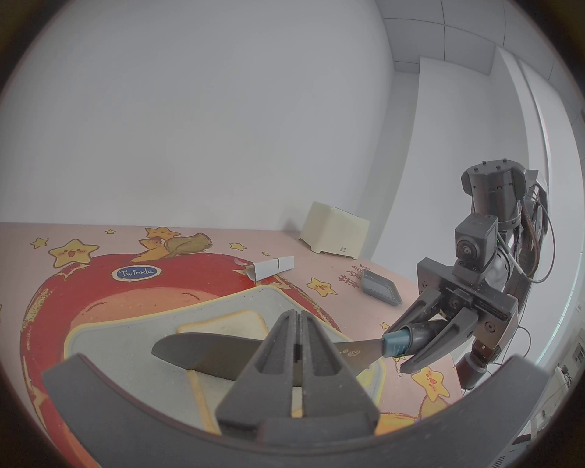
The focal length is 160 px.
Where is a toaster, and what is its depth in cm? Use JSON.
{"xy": [333, 231], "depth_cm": 50.6}
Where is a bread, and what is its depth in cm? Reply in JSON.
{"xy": [225, 322], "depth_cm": 13.7}
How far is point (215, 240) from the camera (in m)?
0.333
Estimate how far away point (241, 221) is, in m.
0.467
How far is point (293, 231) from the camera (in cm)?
71.2
